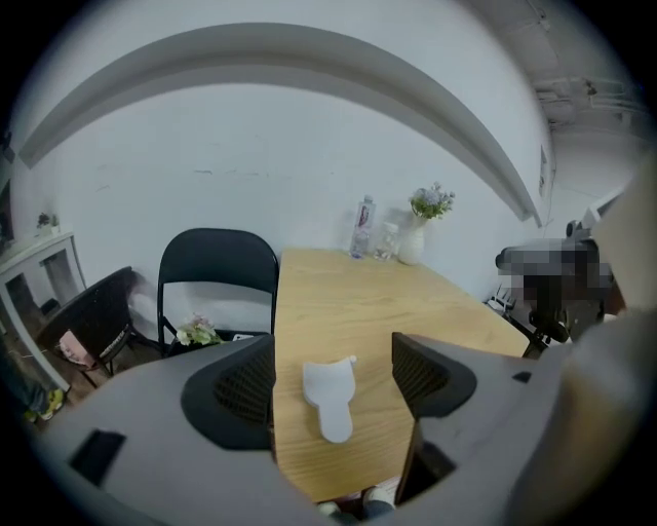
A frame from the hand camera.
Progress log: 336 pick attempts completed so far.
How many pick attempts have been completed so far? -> 336 pick attempts
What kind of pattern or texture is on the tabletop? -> light wood grain
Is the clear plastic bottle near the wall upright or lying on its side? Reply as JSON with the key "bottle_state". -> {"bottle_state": "upright"}
Depth check: is the tape measure seen at 331,396 in front of the point at 249,274 from the camera's point of view? -> yes
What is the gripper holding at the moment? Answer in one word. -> nothing
